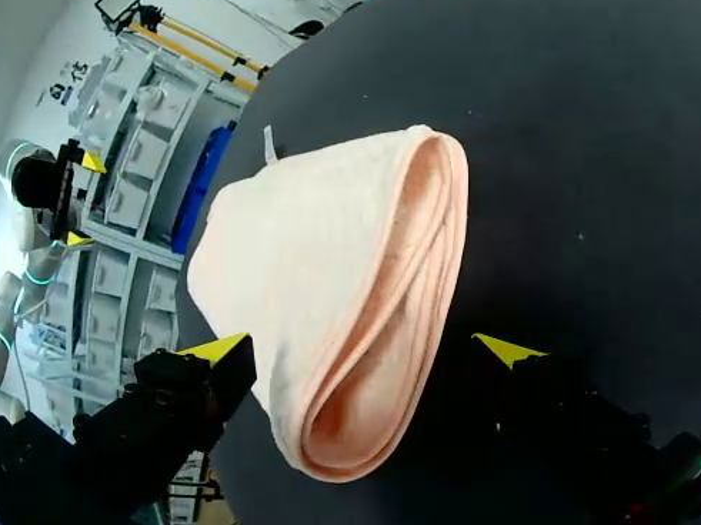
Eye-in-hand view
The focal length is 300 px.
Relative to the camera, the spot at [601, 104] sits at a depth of 8.2 centimeters.
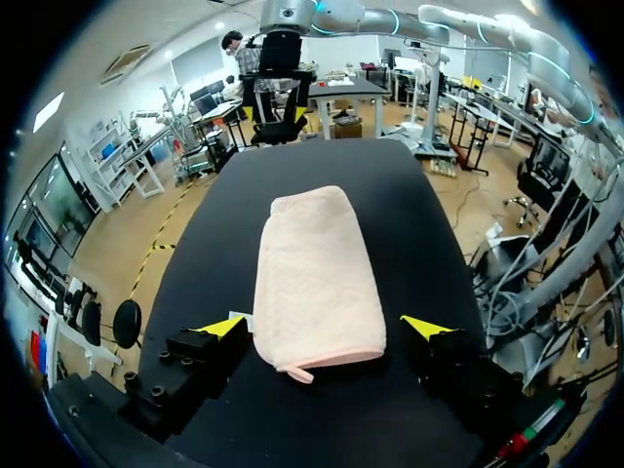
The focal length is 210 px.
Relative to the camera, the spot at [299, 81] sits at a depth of 29.9 centimeters.
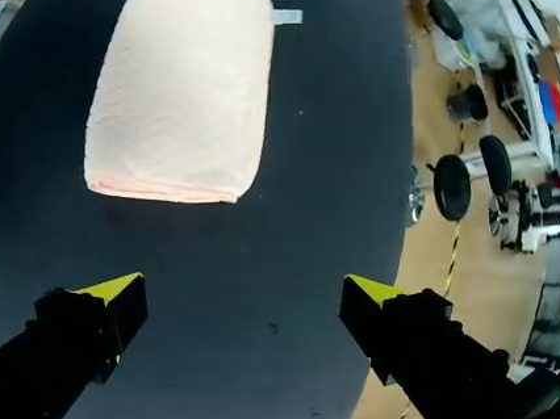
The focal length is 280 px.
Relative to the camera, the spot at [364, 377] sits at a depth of 37.8 centimeters.
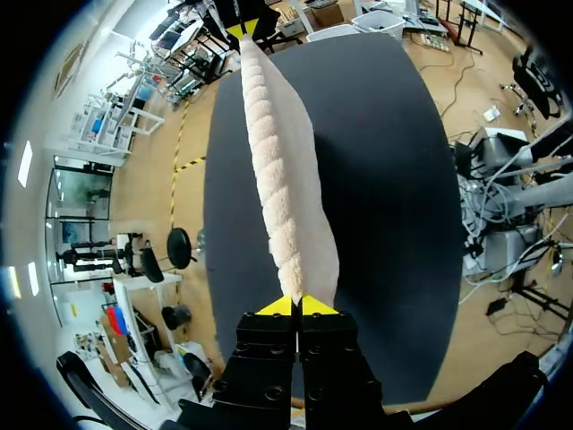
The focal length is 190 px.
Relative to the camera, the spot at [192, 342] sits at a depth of 147.0 centimeters.
